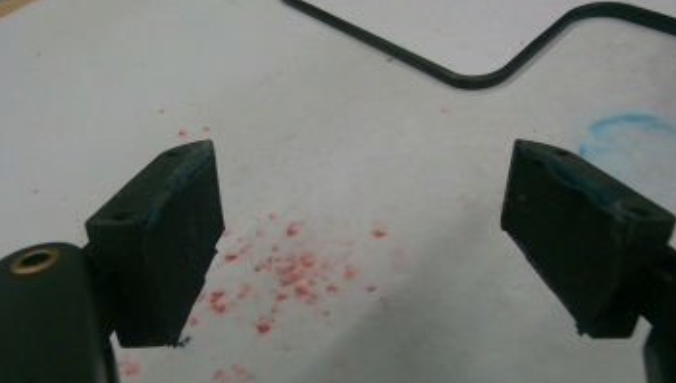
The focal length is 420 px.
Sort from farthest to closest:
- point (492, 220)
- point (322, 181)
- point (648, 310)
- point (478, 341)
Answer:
point (322, 181) > point (492, 220) > point (478, 341) > point (648, 310)

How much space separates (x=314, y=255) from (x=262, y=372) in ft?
0.137

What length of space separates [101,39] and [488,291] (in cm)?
27.2

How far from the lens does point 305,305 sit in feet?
0.454

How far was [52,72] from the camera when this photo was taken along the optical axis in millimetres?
253

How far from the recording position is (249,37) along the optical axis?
23.7cm

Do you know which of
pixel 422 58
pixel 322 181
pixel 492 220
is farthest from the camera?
pixel 422 58

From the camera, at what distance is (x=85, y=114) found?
22.2cm

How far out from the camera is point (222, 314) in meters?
0.141

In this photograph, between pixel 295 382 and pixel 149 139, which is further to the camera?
pixel 149 139

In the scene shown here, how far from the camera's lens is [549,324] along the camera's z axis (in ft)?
0.399

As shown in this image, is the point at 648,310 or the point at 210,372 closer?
the point at 648,310

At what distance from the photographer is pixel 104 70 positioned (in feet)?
0.801

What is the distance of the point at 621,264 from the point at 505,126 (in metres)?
0.103

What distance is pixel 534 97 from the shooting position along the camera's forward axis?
0.174m

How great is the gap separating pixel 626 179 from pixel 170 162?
14.7 centimetres

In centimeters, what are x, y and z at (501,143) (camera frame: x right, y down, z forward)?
(6.4, -1.9, 16.3)

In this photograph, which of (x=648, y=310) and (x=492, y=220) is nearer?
(x=648, y=310)

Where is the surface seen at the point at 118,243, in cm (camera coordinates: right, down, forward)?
(-3.8, 0.9, 7.3)

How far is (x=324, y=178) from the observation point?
16.8 cm

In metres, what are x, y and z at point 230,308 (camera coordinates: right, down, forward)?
(-0.037, 0.040, 0.142)

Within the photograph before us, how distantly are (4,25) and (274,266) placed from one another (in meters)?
0.304
